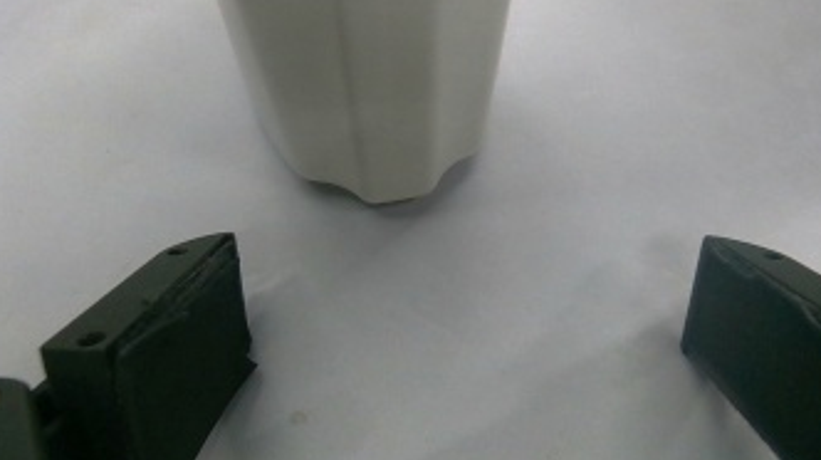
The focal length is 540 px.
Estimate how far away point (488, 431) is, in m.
0.095
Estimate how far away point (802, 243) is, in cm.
11.4
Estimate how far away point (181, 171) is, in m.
0.117
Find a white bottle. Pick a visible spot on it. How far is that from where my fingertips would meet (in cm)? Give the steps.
Where the fingertips would meet: pixel (480, 281), depth ≈ 11.2 cm
White bottle: pixel (369, 50), depth ≈ 7.7 cm
Ahead = object depth − fingertip depth = 7.7 − 11.2 = -3.5 cm
Right of the fingertips ≈ -1.9 cm
Down from the fingertips ≈ -3.4 cm
Total distance = √(ahead² + right² + down²) = √((-3.5)² + (-1.9)² + (-3.4)²) = 5.2 cm
